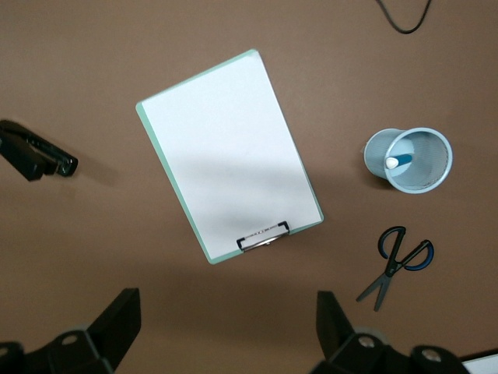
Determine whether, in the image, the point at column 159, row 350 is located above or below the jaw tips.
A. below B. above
A
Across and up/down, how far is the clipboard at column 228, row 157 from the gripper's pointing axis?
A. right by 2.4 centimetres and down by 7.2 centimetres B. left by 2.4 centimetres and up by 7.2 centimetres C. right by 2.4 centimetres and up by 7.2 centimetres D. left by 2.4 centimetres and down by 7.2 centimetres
B
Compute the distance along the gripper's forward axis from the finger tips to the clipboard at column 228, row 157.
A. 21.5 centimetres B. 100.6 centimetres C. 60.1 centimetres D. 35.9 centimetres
D
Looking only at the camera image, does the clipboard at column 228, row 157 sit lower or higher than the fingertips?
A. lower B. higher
B
